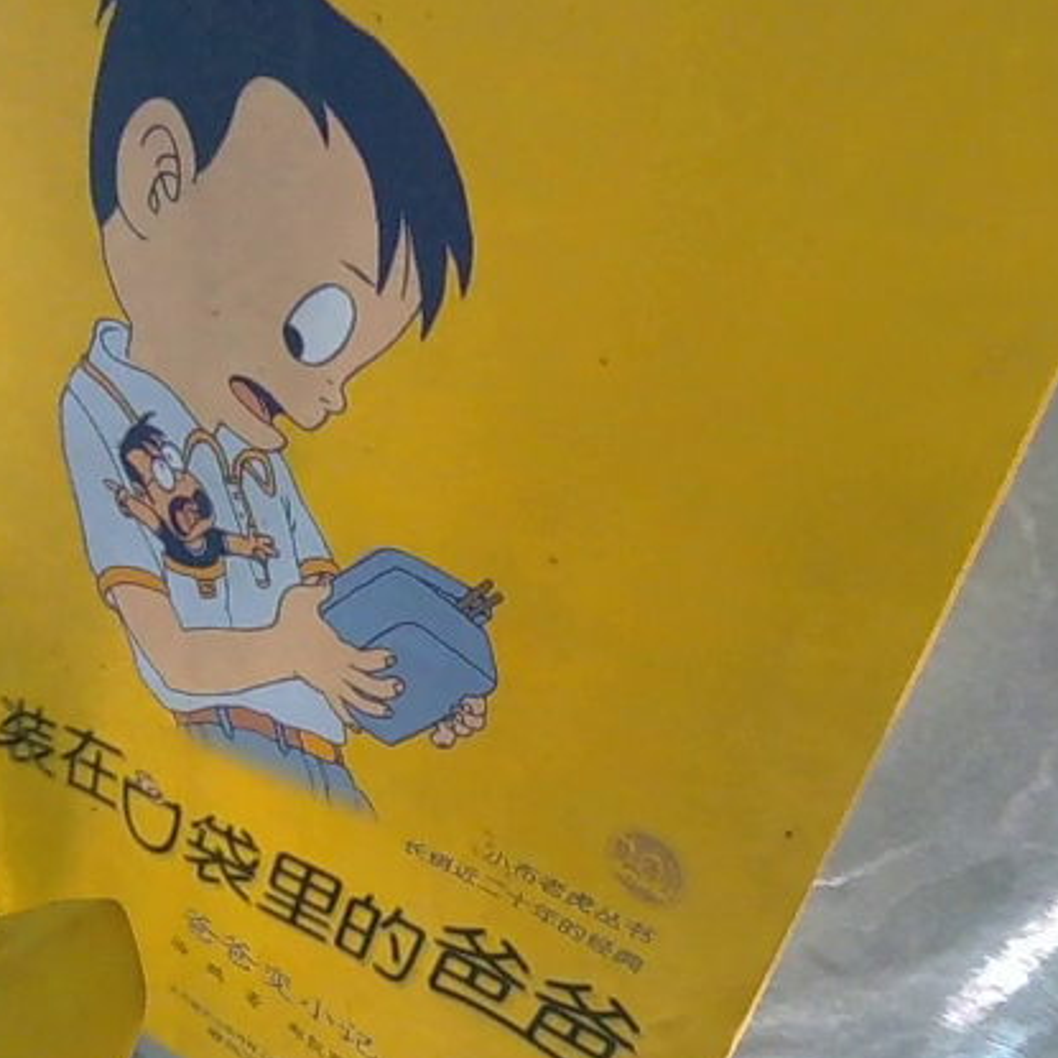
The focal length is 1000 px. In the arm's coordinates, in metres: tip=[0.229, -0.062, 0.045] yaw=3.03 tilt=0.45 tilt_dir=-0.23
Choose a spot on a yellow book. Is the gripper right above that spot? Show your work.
Yellow book: at (824, 337)
Spot straight below the gripper: (705, 832)
Error right in the picture ≈ 0.010 m
Error up in the picture ≈ 0.054 m
Picture right, in the arm's axes = (cos(yaw), sin(yaw)) = (cos(3.03), sin(3.03)) = (-0.994, 0.111)
Picture up, in the arm's axes = (-sin(yaw), cos(yaw)) = (-0.111, -0.994)
Move = error right · picture right + error up · picture up = 0.010 · (-0.994, 0.111) + 0.054 · (-0.111, -0.994) = (-0.016, -0.053) m
Goal = tip + move = (0.229, -0.062) + (-0.016, -0.053) = (0.213, -0.115) m
Length of the move = √((-0.016)² + (-0.053)²) = 0.055 m
Lined up (within 0.02 m)? 0.055 ≥ 0.02, so no
